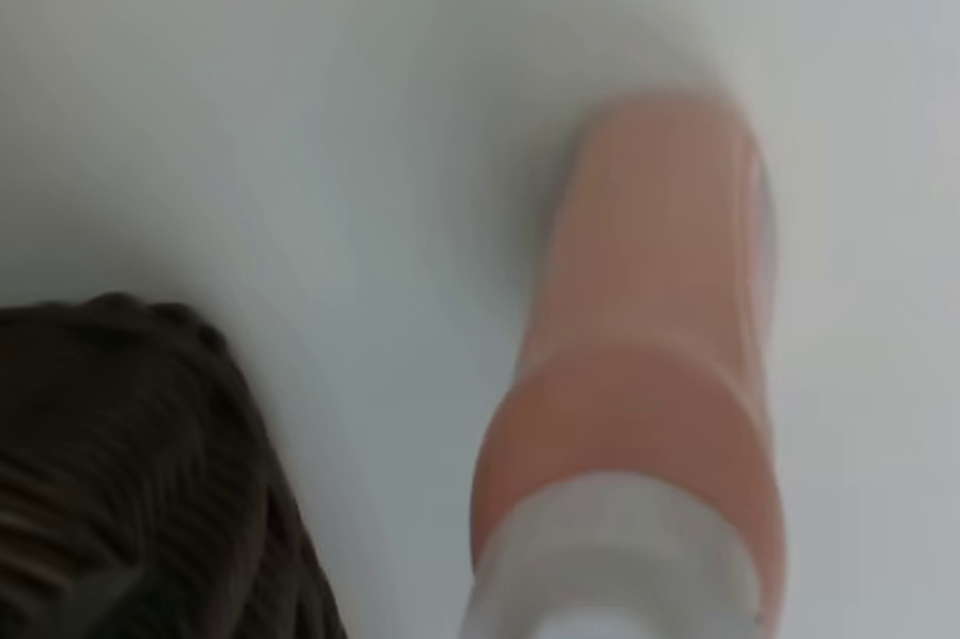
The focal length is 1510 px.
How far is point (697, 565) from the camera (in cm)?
12.6
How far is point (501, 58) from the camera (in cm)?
21.4
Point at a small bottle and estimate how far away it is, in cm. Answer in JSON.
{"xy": [627, 535], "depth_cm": 12.6}
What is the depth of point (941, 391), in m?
0.227
